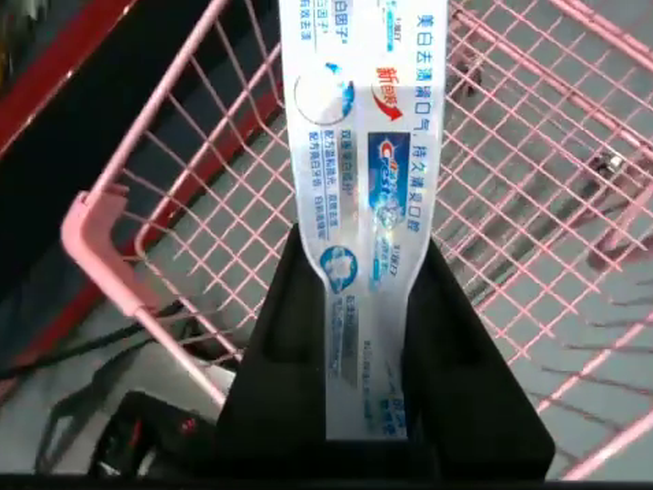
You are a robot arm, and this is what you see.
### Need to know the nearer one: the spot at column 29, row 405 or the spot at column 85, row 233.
the spot at column 85, row 233

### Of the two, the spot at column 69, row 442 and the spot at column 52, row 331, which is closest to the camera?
the spot at column 69, row 442

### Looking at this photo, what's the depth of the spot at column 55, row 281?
about 1.037 m

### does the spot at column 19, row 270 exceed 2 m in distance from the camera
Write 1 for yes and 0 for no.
0

